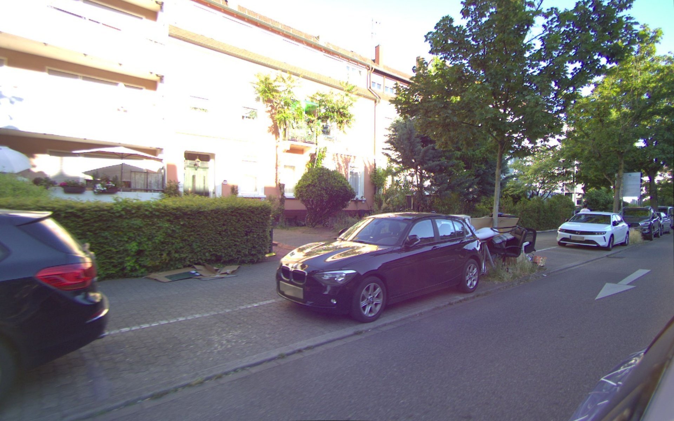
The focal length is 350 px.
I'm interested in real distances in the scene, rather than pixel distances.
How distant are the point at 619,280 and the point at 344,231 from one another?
6092 millimetres

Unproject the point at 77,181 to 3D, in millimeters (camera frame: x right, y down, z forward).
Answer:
(-9327, -895, 12745)

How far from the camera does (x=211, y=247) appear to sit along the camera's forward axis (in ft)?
26.6

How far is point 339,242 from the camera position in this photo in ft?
18.3

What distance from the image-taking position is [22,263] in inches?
107

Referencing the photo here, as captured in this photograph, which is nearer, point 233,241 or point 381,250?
point 381,250

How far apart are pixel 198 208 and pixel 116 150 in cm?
602

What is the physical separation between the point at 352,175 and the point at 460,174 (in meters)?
8.95

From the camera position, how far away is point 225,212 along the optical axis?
8.26 meters

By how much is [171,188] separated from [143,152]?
1.82 metres

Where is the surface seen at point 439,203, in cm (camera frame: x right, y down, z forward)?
(442, -13, 1437)

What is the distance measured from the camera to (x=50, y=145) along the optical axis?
12.2 metres

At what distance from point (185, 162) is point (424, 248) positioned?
44.4 ft

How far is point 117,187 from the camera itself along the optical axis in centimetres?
1240

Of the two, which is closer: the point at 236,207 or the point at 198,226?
the point at 198,226

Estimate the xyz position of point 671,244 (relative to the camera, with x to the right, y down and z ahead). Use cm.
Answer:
(1484, 158, 1527)

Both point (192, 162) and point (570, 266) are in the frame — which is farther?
point (192, 162)

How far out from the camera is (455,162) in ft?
47.7

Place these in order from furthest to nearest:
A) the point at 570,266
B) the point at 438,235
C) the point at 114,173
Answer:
the point at 114,173
the point at 570,266
the point at 438,235

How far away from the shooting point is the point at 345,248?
5153mm

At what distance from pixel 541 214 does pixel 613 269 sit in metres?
15.4

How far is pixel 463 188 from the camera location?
13.7m

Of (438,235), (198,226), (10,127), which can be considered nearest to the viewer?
(438,235)
